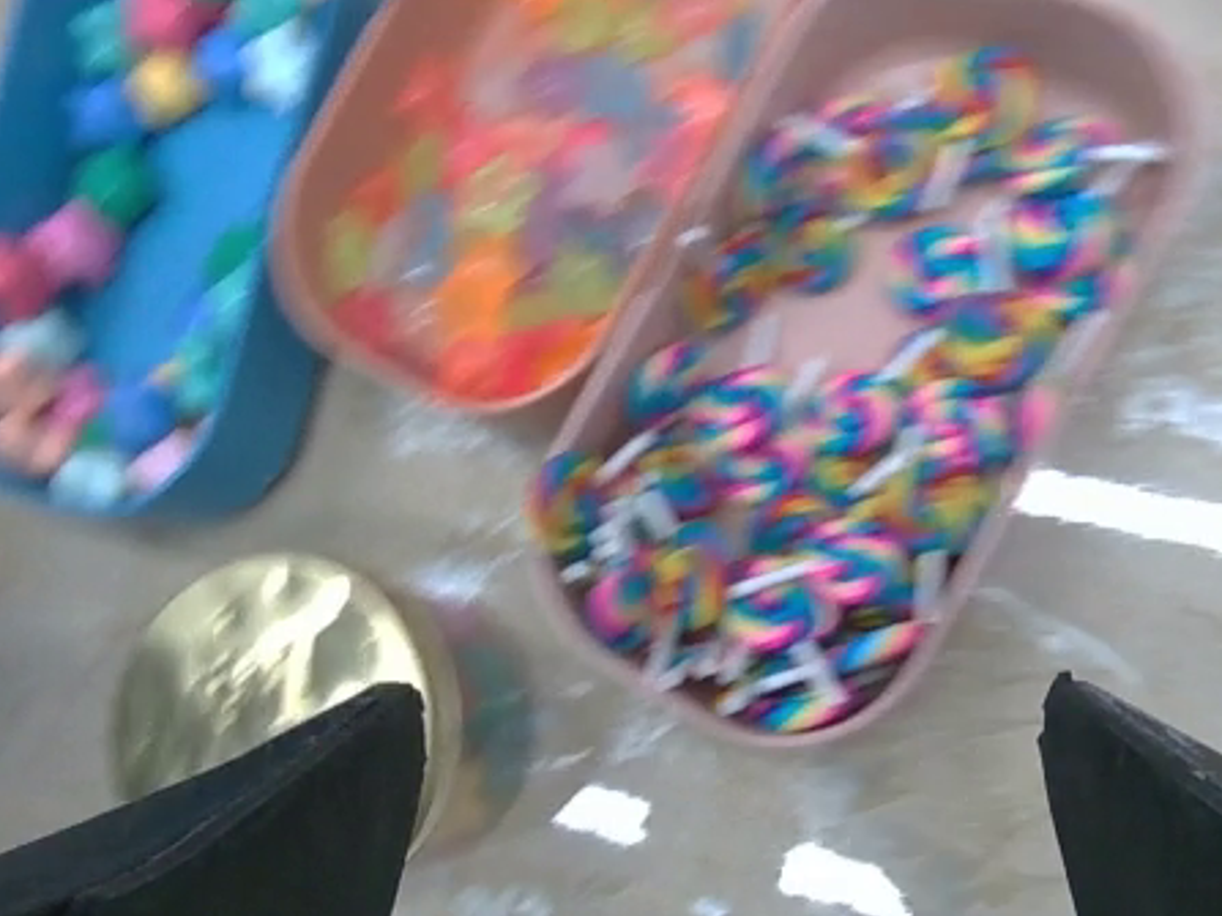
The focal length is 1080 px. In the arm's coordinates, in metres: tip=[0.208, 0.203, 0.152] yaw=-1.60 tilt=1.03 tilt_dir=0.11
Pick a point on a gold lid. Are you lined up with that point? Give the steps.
Gold lid: pixel (282, 635)
Spot straight below the gripper: (829, 712)
Error right in the image: about -0.122 m
Error up in the image: about 0.017 m
Image right, in the arm's axes = (cos(yaw), sin(yaw)) = (cos(-1.60), sin(-1.60)) = (-0.029, -1.000)
Image up, in the arm's axes = (-sin(yaw), cos(yaw)) = (1.000, -0.029)
Move = error right * image right + error up * image up = -0.122 * (-0.029, -1.000) + 0.017 * (1.000, -0.029) = (0.021, 0.122) m
New position = tip + move = (0.208, 0.203) + (0.021, 0.122) = (0.229, 0.325) m
Distance to move = sqrt(0.021^2 + 0.122^2) = 0.124 m
Lined up (within 0.02 m)? 0.124 >= 0.02, so no
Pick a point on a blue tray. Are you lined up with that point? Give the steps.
Blue tray: pixel (220, 162)
Spot straight below the gripper: (829, 712)
Error right in the image: about -0.191 m
Error up in the image: about 0.167 m
Image right, in the arm's axes = (cos(yaw), sin(yaw)) = (cos(-1.60), sin(-1.60)) = (-0.029, -1.000)
Image up, in the arm's axes = (-sin(yaw), cos(yaw)) = (1.000, -0.029)
Move = error right * image right + error up * image up = -0.191 * (-0.029, -1.000) + 0.167 * (1.000, -0.029) = (0.173, 0.186) m
New position = tip + move = (0.208, 0.203) + (0.173, 0.186) = (0.381, 0.389) m
Distance to move = sqrt(0.173^2 + 0.186^2) = 0.254 m
Lined up (within 0.02 m)? 0.254 >= 0.02, so no
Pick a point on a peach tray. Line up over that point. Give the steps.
Peach tray: pixel (914, 6)
Spot straight below the gripper: (829, 712)
Error right in the image: about 0.022 m
Error up in the image: about 0.173 m
Image right, in the arm's axes = (cos(yaw), sin(yaw)) = (cos(-1.60), sin(-1.60)) = (-0.029, -1.000)
Image up, in the arm's axes = (-sin(yaw), cos(yaw)) = (1.000, -0.029)
Move = error right * image right + error up * image up = 0.022 * (-0.029, -1.000) + 0.173 * (1.000, -0.029) = (0.172, -0.027) m
New position = tip + move = (0.208, 0.203) + (0.172, -0.027) = (0.380, 0.176) m
Distance to move = sqrt(0.172^2 + (-0.027)^2) = 0.174 m
Lined up before the move (within 0.02 m)? 0.174 >= 0.02, so no
